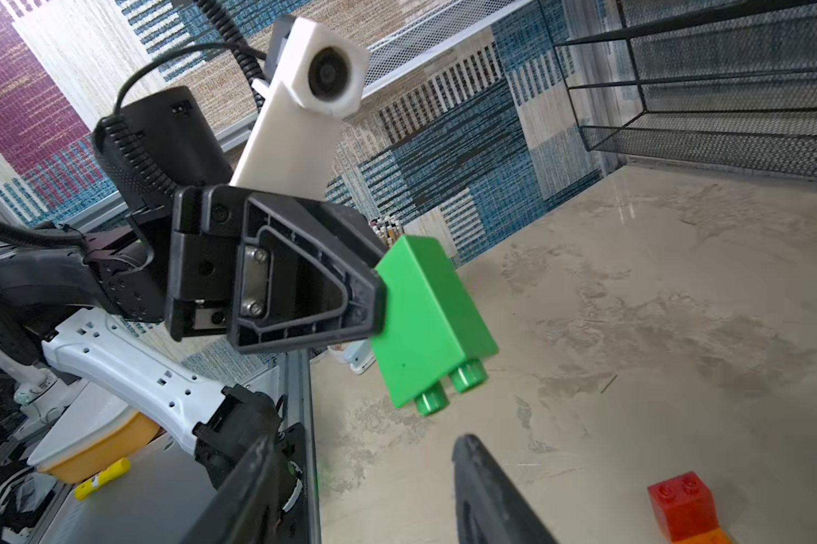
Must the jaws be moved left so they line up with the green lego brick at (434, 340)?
No.
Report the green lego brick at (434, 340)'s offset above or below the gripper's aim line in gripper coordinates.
Up: 2.8cm.
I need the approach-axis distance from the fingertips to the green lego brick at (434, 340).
About 1.2cm.
